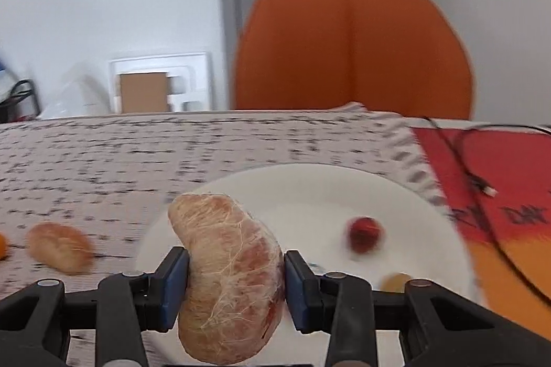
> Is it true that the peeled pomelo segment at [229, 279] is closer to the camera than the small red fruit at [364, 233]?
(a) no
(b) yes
(b)
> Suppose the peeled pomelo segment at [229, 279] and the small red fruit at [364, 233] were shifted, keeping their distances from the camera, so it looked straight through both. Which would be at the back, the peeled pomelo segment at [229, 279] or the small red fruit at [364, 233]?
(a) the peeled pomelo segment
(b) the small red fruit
(b)
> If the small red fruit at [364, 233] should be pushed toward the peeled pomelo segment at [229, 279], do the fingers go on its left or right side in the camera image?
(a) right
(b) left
(a)
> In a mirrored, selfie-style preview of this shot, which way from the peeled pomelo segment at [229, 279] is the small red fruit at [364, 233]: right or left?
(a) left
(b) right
(a)
